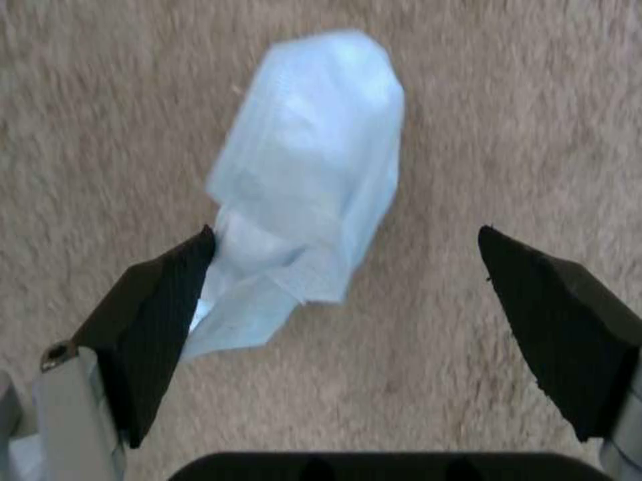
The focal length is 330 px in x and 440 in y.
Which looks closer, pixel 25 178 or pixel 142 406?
pixel 142 406

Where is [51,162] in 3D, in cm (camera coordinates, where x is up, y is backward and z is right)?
(2.4, -12.9, -10.9)

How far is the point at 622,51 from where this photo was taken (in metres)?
0.143

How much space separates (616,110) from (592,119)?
0.012m

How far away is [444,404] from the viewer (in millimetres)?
154

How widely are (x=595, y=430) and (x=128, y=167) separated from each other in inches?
6.44

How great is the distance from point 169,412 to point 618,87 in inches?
9.08

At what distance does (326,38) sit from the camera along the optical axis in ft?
0.426

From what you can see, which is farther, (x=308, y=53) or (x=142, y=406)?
(x=308, y=53)

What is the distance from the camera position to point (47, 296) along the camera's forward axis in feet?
0.445

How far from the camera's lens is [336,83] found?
128mm

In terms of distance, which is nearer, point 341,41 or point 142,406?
point 142,406

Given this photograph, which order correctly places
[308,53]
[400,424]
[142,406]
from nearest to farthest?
1. [142,406]
2. [308,53]
3. [400,424]

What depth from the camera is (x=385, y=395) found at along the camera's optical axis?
0.152 m

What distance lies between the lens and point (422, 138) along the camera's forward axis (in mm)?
140

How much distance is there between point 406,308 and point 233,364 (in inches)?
3.19

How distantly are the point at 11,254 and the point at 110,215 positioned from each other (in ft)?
0.137

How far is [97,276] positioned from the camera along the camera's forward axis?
0.136 m

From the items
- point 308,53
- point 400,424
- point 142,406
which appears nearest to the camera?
point 142,406

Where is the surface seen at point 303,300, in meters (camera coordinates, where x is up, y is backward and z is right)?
(-0.019, -0.139, -0.008)

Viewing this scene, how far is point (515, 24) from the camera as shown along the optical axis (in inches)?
5.41

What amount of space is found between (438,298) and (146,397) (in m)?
0.119

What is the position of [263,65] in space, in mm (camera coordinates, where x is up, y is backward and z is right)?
(53, -131, -24)
